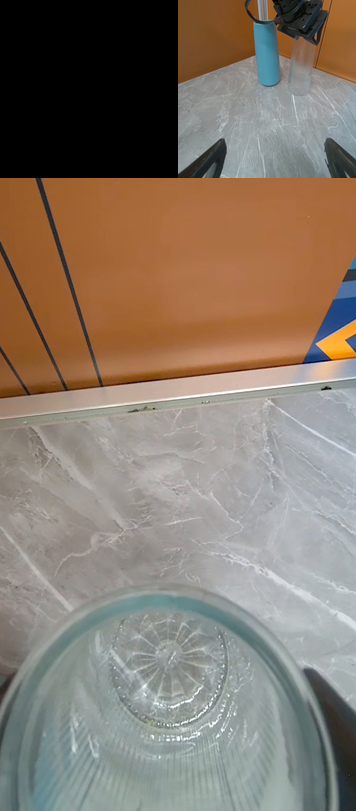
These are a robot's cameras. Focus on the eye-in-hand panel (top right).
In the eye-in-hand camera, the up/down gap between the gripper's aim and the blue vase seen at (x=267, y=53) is 25mm up.
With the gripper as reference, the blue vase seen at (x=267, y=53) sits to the left.
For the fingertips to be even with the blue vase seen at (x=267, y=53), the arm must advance 291mm.
